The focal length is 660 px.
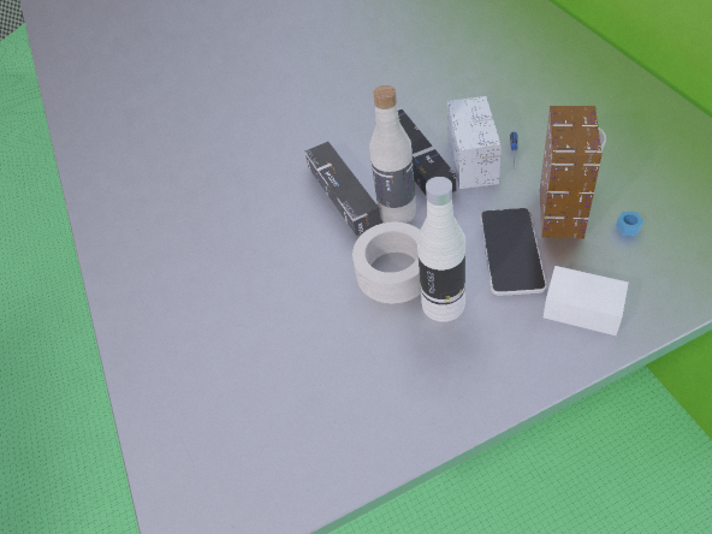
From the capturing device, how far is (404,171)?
0.940 meters

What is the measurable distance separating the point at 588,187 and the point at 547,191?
5.4cm

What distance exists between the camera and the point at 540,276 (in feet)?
3.018

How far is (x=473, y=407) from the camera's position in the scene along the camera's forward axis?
0.821 metres

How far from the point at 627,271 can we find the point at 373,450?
0.433m

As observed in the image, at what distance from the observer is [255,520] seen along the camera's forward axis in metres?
0.770

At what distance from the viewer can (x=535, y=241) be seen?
96.0 centimetres

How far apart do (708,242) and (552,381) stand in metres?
0.331

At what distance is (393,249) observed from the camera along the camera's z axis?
3.231ft

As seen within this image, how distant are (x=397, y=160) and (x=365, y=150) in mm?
231

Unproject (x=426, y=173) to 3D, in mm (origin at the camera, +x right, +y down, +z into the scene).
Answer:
(111, -147, 1032)

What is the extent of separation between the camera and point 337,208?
3.472ft

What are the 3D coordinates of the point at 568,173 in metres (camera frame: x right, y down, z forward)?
(0.283, -0.124, 0.866)

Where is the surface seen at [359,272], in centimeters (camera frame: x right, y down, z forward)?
(0.5, 0.7, 91.8)

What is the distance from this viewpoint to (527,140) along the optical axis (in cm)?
110.7

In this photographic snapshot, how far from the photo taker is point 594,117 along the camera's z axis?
0.877 metres
